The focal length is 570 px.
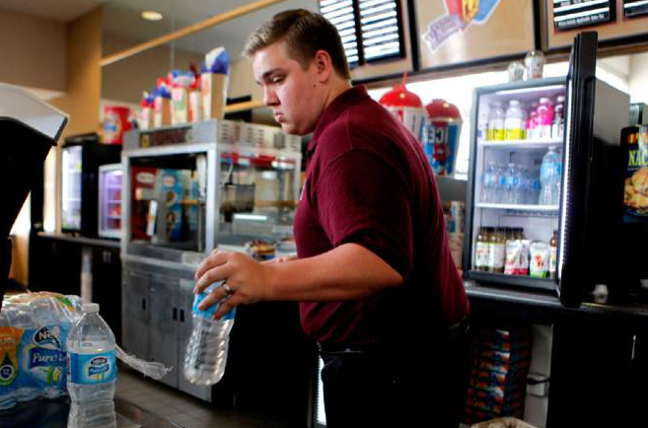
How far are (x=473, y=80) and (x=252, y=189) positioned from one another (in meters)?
1.80

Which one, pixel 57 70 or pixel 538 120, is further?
pixel 57 70

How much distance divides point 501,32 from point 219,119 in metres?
2.04

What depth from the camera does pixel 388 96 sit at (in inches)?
131

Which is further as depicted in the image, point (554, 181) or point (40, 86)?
point (40, 86)

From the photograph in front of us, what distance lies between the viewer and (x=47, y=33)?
24.6ft

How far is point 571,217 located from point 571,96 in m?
0.53

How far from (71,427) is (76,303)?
0.75 ft

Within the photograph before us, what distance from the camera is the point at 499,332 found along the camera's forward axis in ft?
9.94

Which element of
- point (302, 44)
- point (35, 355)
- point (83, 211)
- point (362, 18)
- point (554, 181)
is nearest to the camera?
point (35, 355)

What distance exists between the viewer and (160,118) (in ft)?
16.2

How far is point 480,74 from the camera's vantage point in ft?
11.6

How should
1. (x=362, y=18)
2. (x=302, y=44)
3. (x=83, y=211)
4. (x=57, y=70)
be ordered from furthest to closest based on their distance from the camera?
(x=57, y=70) → (x=83, y=211) → (x=362, y=18) → (x=302, y=44)

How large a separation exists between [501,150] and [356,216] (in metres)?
2.38

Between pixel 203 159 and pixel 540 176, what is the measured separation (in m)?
2.36

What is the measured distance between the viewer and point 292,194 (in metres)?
4.52

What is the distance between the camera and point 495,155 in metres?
3.24

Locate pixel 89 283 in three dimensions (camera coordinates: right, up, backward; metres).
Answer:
(-2.38, -0.71, -5.85)

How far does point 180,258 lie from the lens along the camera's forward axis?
14.0 ft

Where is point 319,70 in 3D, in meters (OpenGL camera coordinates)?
(-0.01, 0.36, -1.45)

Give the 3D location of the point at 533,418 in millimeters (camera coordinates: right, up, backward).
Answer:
(1152, -1127, -3075)

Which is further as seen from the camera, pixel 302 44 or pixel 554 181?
pixel 554 181

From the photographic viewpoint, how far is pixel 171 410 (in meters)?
4.02
